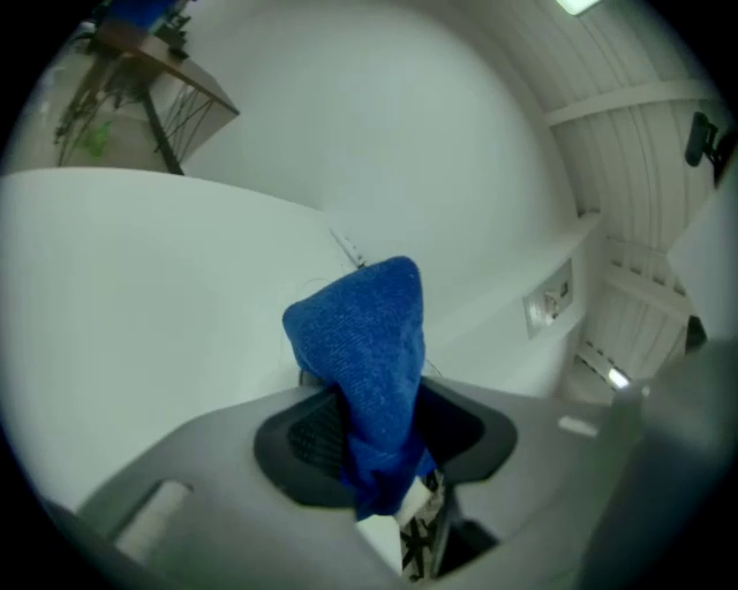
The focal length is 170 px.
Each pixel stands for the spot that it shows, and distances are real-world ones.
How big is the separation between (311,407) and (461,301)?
124.0 cm

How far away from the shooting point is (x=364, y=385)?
7.7 cm

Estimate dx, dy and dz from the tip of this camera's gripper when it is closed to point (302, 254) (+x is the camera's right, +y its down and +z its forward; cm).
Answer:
(-19.5, -15.5, 31.5)

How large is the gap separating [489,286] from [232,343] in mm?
1344

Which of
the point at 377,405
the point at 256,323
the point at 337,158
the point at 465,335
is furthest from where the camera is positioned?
the point at 465,335

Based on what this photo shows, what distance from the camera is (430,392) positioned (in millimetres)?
82

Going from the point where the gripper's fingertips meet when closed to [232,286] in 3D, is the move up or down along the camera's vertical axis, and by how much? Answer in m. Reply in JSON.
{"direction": "up", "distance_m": 0.062}

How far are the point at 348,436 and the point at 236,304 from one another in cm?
19.1

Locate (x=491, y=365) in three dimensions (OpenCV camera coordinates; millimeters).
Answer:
(893, 558, 1122)

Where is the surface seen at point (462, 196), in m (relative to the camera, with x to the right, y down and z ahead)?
(0.521, -0.573, 0.884)

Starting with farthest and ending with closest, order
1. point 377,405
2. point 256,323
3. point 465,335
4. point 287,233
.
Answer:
point 465,335, point 287,233, point 256,323, point 377,405

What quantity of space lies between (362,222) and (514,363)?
1.58m

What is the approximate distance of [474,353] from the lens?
1058 millimetres

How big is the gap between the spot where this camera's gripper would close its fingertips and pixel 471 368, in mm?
1311

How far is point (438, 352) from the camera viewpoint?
1.04m

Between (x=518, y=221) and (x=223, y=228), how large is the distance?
4.780 feet

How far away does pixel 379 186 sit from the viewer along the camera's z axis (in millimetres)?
860

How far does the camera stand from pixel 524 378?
1276mm

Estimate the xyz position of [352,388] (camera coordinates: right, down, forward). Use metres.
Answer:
(-0.011, 0.047, 0.078)

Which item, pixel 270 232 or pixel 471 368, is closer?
pixel 270 232

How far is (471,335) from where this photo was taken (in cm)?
100.4

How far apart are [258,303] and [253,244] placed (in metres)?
0.12

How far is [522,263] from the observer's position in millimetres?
1028

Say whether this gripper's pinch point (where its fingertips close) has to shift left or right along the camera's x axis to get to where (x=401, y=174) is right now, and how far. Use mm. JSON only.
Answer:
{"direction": "right", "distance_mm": 141}

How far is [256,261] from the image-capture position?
0.836 ft

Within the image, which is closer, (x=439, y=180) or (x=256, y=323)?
(x=256, y=323)

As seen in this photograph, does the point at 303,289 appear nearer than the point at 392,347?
No
